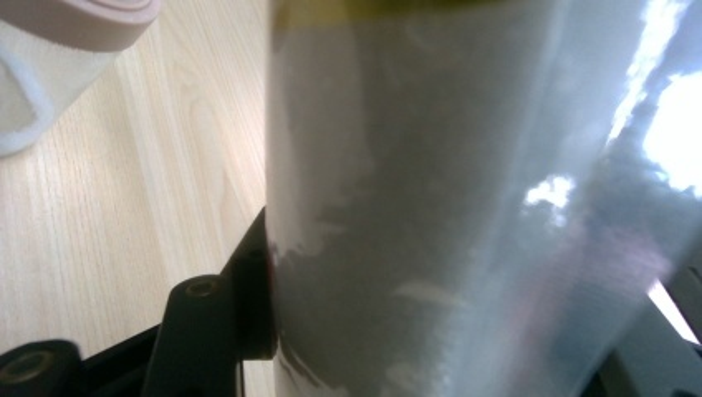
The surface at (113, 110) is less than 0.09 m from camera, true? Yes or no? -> no
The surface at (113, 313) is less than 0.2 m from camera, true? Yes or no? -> yes
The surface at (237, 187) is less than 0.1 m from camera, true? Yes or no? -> no
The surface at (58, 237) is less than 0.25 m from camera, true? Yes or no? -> yes
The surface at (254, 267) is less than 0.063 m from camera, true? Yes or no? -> no
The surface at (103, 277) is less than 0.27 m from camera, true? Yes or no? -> yes
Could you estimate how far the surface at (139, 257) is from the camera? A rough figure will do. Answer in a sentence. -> The camera is 0.18 m from the surface at (139, 257).
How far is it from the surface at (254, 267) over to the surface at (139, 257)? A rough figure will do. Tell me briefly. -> Roughly 0.13 m.
